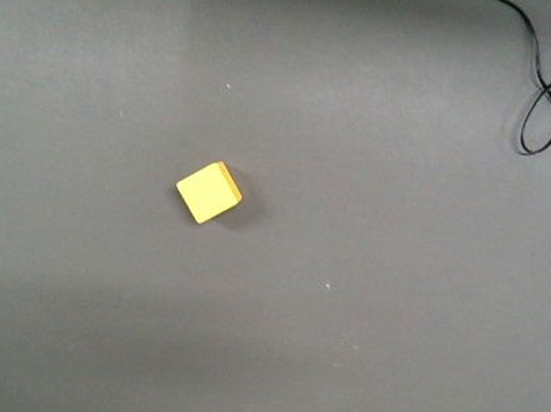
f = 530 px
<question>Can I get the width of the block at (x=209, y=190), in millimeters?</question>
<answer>55 mm</answer>
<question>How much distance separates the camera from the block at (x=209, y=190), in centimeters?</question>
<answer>56.2 cm</answer>
